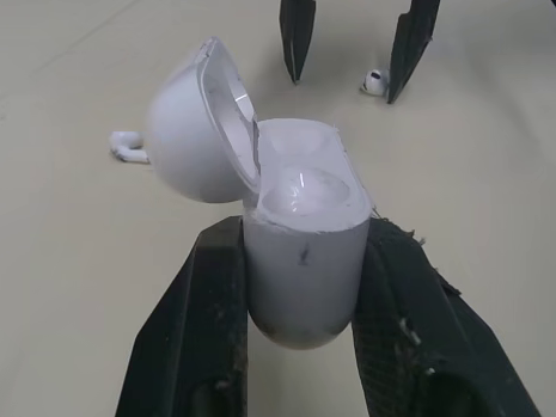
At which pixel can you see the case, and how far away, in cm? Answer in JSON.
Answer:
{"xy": [305, 222], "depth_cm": 7.0}

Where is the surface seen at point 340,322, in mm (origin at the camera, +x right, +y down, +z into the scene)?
(10, 19, 79)

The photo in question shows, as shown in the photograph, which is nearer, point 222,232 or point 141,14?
point 222,232

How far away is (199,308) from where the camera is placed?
6.5cm

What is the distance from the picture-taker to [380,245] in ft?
0.250

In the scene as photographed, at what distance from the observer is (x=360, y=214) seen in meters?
0.073

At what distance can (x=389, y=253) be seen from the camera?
74 mm

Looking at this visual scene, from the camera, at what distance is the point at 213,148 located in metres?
0.075

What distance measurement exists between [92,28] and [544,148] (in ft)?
1.241

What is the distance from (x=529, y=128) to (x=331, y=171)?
0.711 feet

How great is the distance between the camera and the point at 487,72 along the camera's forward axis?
0.303 m

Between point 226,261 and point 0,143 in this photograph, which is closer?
point 226,261

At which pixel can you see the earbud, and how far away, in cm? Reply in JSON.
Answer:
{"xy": [373, 84], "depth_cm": 27.7}

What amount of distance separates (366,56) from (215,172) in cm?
27.4

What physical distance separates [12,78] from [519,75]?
36.3 centimetres

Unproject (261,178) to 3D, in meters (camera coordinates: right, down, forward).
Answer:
(-0.003, -0.005, 0.078)

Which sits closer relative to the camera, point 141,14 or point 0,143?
point 0,143

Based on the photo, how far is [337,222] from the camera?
0.232ft

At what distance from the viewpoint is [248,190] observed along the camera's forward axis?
0.251 feet
